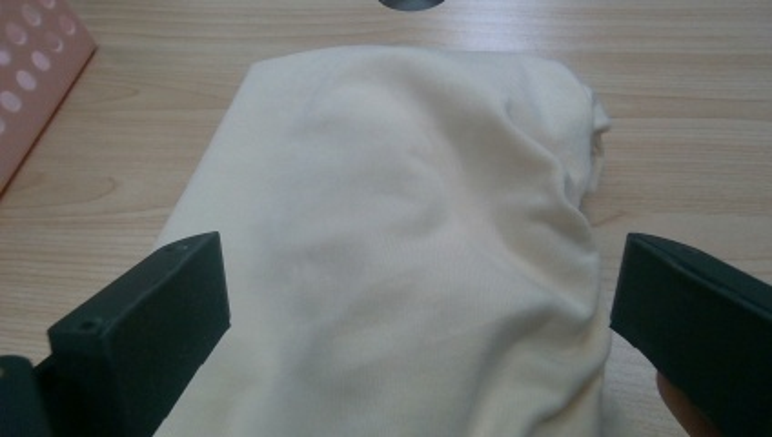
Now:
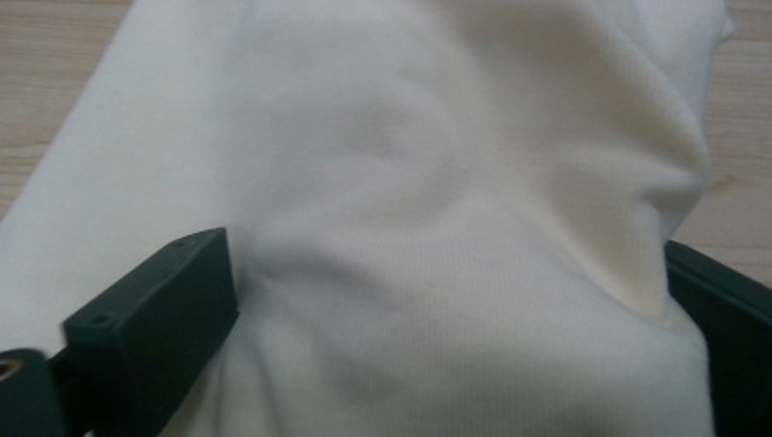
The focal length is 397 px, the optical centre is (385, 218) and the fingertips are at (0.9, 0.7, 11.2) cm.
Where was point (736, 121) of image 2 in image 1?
[626, 173]
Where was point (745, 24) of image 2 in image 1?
[634, 106]
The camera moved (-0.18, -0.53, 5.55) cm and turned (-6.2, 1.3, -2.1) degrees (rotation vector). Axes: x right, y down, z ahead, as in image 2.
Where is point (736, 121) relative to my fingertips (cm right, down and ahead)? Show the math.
Same point in image 1: (626, 173)
Lens distortion: small
Corrected for the turn = (626, 173) rotated by (6.2, -1.3, 2.1) degrees = (620, 139)
Parallax in x = 620 − 736 = -116 px
Pixels from centre = 620 − 385 = 235 px
Depth = (focal length × move right − pixels from centre × move ahead) ÷ parallax = (397 × (-0.18) − 235 × 5.55) ÷ (-116) = (-71.46 − 1304.25) ÷ (-116) = -1375.71 ÷ (-116) = 11.9 cm
Right of the camera = (x − centre x) × depth ÷ focal length = (736 − 385) × 11.9 ÷ 397 = 10.5 cm
Down from the camera = (y − centre y) × depth ÷ focal length = (121 − 218) × 11.9 ÷ 397 = -2.9 cm
From the fingertips = (right, down, depth) − fingertips = (10.5, -2.9, 11.9) − (0.9, 0.7, 11.2) = (9.6, -3.6, 0.7) cm
Between the fingers? no
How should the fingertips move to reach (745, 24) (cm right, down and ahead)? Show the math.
Same point in image 1: (634, 106)
Lens distortion: small
Corrected for the turn = (634, 106) rotated by (6.2, -1.3, 2.1) degrees = (635, 69)
Parallax in x = 635 − 745 = -110 px
Pixels from centre = 635 − 385 = 250 px
Depth = (focal length × move right − pixels from centre × move ahead) ÷ parallax = (397 × (-0.18) − 250 × 5.55) ÷ (-110) = (-71.46 − 1387.5) ÷ (-110) = -1458.96 ÷ (-110) = 13.3 cm
Right of the camera = (x − centre x) × depth ÷ focal length = (745 − 385) × 13.3 ÷ 397 = 12.1 cm
Down from the camera = (y − centre y) × depth ÷ focal length = (24 − 218) × 13.3 ÷ 397 = -6.5 cm
From the fingertips = (right, down, depth) − fingertips = (12.1, -6.5, 13.3) − (0.9, 0.7, 11.2) = (11.2, -7.2, 2.1) cm
Between the fingers? no
